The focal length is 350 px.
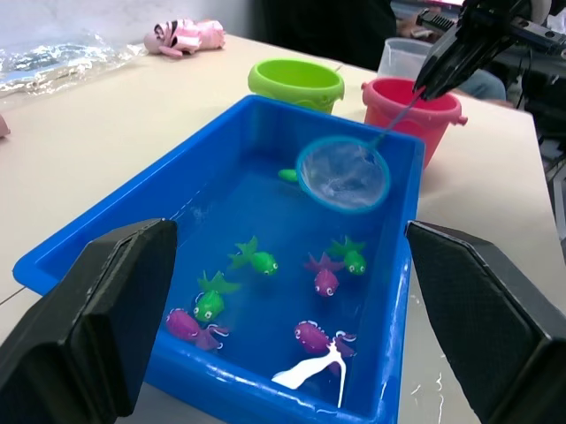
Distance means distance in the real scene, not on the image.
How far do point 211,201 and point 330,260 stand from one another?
12.6 cm

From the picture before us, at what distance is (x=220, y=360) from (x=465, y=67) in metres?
0.296

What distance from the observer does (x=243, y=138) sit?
39.6cm

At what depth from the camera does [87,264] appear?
6.6 centimetres

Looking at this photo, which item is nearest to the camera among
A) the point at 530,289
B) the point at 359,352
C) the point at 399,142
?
the point at 530,289

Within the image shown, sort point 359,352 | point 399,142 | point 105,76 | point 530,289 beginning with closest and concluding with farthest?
point 530,289, point 359,352, point 399,142, point 105,76

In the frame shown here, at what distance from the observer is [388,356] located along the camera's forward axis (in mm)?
163

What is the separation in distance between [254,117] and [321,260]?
0.647 feet

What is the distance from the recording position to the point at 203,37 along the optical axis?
2.549 feet

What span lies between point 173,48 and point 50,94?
0.295 meters

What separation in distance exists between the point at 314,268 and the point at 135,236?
0.214 meters

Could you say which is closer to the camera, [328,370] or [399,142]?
[328,370]

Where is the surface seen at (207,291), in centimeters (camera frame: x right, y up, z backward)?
(-5.2, -5.8, -25.2)

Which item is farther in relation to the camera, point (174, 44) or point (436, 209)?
point (174, 44)

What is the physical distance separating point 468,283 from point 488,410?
0.95 inches

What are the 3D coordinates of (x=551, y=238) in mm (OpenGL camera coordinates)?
(314, -31, -390)

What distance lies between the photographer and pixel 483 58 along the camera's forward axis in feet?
0.925

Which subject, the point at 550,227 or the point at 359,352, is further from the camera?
the point at 550,227

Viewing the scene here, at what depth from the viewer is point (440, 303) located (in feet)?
0.273

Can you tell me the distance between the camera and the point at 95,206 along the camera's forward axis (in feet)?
0.720

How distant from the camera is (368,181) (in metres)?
0.301

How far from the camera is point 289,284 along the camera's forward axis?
0.264m

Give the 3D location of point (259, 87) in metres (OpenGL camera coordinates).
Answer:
(-0.022, 0.146, -0.404)
